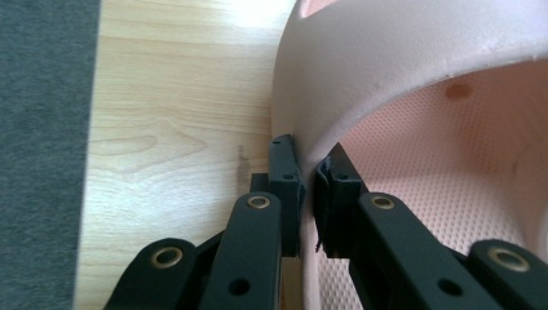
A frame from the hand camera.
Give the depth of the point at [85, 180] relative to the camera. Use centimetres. 12.8
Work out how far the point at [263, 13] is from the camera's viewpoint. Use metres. 0.200
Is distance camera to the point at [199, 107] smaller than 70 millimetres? no
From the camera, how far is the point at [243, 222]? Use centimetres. 6.6
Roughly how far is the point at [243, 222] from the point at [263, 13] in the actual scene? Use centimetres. 17.8
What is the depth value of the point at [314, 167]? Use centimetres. 8.9
